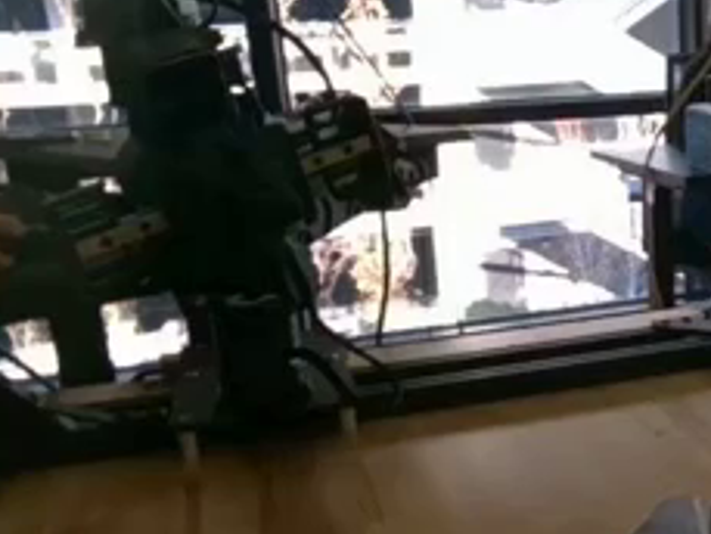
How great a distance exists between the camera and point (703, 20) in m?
3.767

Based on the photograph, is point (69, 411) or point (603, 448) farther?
point (69, 411)

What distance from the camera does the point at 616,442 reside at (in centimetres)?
63.9

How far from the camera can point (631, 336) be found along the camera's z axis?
2.674 feet

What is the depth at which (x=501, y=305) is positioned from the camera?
389.0cm

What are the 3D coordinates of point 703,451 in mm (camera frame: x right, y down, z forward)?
(218, 117, 608)

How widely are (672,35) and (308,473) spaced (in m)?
3.505

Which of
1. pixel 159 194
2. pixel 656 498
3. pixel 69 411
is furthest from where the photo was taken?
pixel 69 411

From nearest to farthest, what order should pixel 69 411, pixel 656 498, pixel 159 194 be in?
pixel 656 498 < pixel 159 194 < pixel 69 411

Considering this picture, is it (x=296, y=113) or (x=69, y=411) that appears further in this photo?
(x=69, y=411)

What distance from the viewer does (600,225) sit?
3821mm

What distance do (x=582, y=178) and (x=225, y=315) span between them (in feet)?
10.634

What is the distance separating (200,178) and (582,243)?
3.360m

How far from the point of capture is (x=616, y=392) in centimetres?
73.5

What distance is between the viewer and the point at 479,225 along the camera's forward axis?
12.614ft

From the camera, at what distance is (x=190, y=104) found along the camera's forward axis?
0.618 metres

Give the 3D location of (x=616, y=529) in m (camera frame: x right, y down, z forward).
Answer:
(0.138, 0.141, 0.520)

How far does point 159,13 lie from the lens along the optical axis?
0.622 metres

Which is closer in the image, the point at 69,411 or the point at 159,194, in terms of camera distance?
the point at 159,194

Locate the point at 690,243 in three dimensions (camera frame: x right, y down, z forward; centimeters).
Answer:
(83.9, -6.7, 245.8)

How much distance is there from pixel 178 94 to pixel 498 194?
3.272m

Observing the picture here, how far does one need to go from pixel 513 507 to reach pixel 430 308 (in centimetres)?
331.4

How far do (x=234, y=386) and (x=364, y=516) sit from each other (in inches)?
7.14
